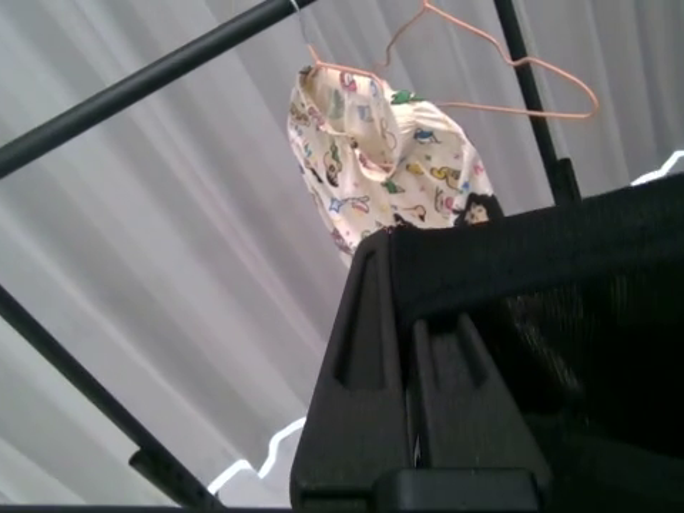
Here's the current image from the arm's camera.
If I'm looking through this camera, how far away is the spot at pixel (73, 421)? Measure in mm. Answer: That's 1304mm.
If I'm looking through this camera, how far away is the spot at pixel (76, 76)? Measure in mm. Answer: That's 1068mm.
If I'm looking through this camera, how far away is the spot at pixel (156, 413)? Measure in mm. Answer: That's 1385mm.
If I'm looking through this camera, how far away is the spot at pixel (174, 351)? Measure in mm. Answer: That's 1344mm.
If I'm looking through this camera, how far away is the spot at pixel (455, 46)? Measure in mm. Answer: That's 1353mm.
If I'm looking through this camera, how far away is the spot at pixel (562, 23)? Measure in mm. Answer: That's 1432mm.
